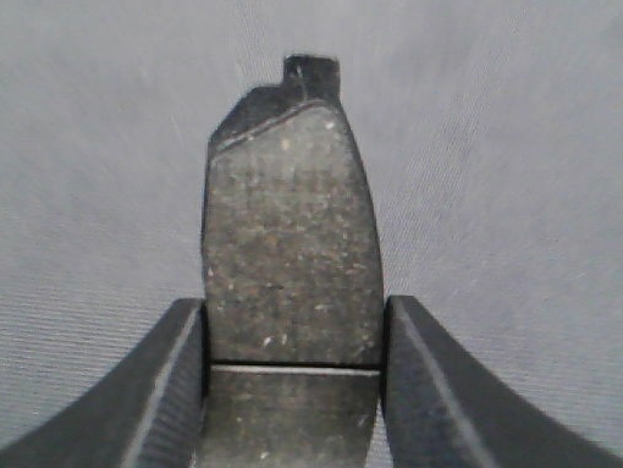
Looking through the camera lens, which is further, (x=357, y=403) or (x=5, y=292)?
(x=5, y=292)

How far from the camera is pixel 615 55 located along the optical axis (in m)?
0.326

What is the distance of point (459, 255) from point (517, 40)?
0.129 meters

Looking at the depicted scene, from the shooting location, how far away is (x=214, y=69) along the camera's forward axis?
0.334 metres

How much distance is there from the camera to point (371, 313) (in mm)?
117

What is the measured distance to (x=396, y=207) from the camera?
304mm

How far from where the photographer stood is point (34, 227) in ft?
1.020

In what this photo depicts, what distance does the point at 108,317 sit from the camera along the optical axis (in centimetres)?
29.6

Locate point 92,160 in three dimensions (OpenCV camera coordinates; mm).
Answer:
(-118, -39, 321)

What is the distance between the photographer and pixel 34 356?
29.2cm

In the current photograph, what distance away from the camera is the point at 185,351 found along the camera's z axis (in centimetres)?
9.6

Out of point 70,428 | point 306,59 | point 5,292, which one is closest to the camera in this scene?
point 70,428

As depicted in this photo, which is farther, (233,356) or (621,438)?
(621,438)

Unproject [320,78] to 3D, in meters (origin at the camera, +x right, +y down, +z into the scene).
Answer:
(0.002, -0.031, 0.119)

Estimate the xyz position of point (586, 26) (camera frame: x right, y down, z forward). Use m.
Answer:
(0.151, -0.114, 0.332)

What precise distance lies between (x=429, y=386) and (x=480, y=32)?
28.9 cm

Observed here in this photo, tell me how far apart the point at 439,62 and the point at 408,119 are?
39 millimetres

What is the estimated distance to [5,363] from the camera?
0.292 m

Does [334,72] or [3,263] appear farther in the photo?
[3,263]

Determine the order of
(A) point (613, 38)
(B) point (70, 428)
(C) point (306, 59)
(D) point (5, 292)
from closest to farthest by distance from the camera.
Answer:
(B) point (70, 428), (C) point (306, 59), (D) point (5, 292), (A) point (613, 38)

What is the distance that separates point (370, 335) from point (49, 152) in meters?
0.264

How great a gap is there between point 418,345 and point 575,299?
21.8 cm
